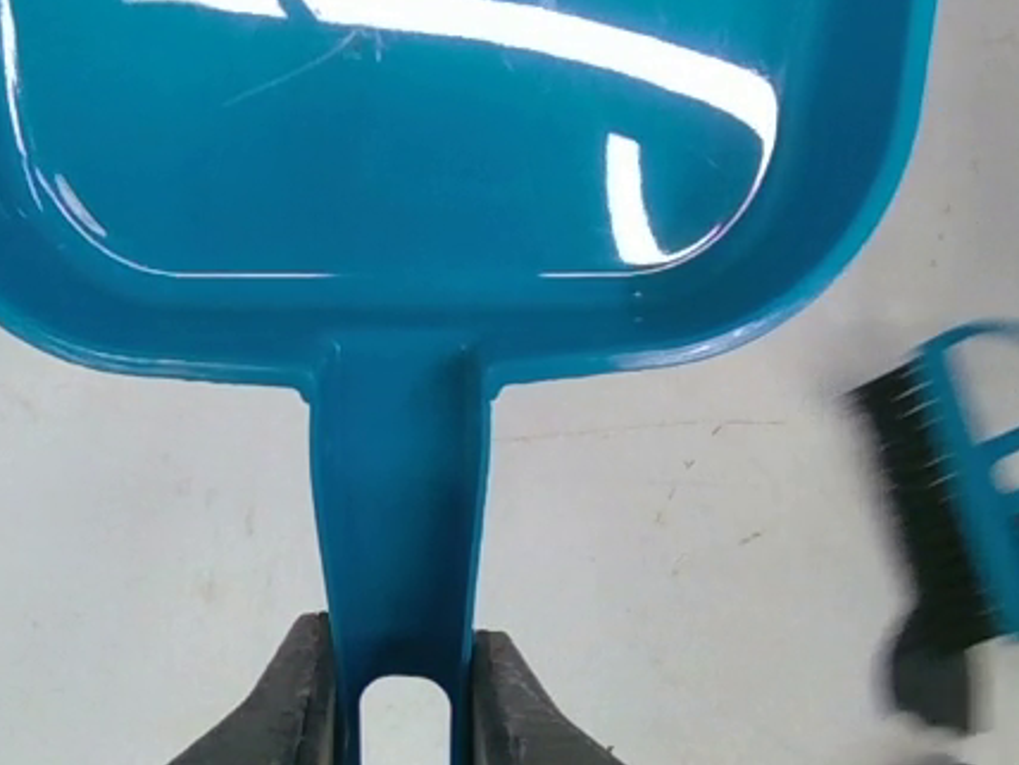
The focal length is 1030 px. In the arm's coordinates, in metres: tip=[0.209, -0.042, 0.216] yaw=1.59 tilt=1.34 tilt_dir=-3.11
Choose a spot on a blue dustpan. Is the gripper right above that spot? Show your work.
Blue dustpan: pixel (391, 182)
Spot straight below the gripper: (418, 652)
Gap right in the image ≈ 0.000 m
Gap up in the image ≈ 0.045 m
Image right, in the arm's axes = (cos(yaw), sin(yaw)) = (cos(1.59), sin(1.59)) = (-0.019, 1.000)
Image up, in the arm's axes = (-sin(yaw), cos(yaw)) = (-1.000, -0.019)
Move = gap right × image right + gap up × image up = 0.000 × (-0.019, 1.000) + 0.045 × (-1.000, -0.019) = (-0.045, -0.001) m
Goal = tip + move = (0.209, -0.042) + (-0.045, -0.001) = (0.164, -0.043) m
Length of the move = √((-0.045)² + (-0.001)²) = 0.045 m
Lined up (within 0.02 m)? 0.045 ≥ 0.02, so no
